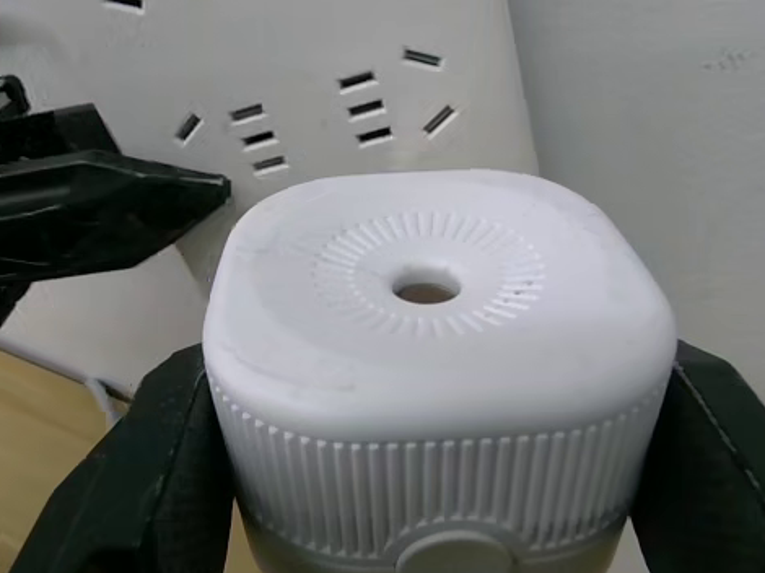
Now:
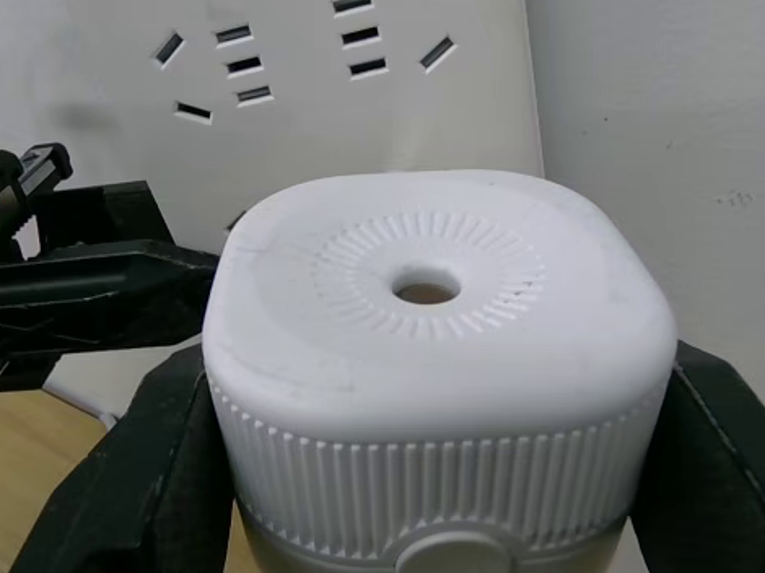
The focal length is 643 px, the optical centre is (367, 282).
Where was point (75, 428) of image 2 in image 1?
[62, 397]
